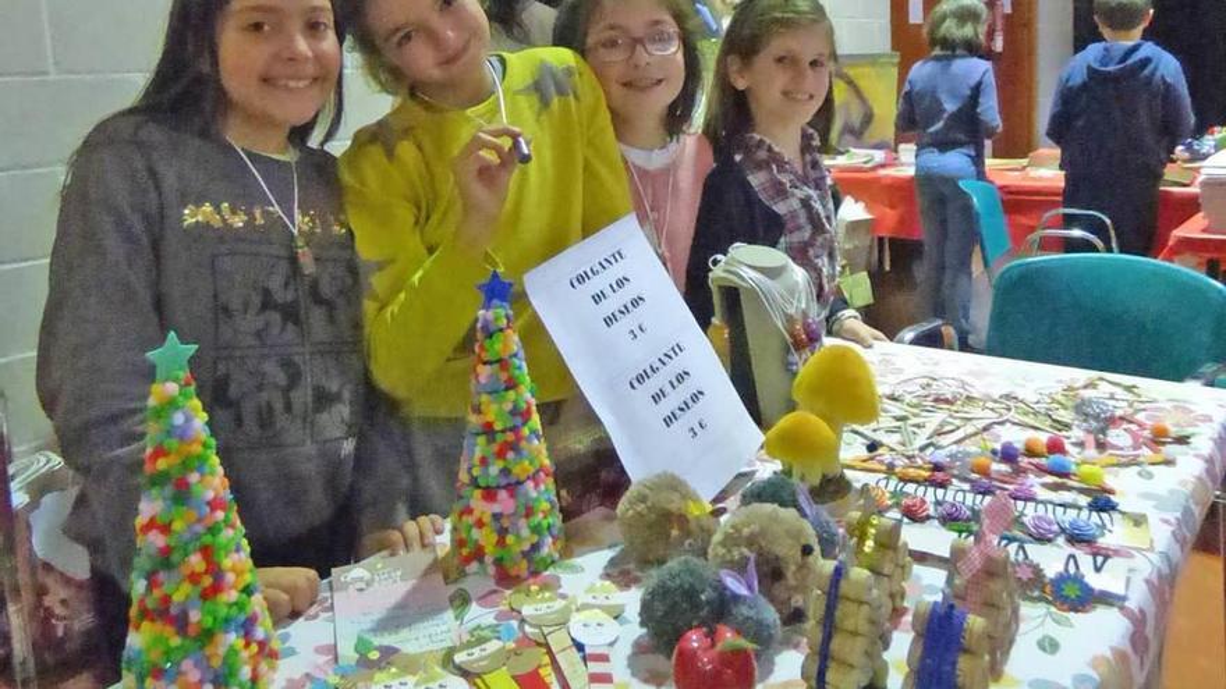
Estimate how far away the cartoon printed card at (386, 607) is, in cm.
77.9
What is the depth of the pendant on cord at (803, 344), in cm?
107.5
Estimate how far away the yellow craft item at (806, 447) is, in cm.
89.6
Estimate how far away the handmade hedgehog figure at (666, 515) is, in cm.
82.6
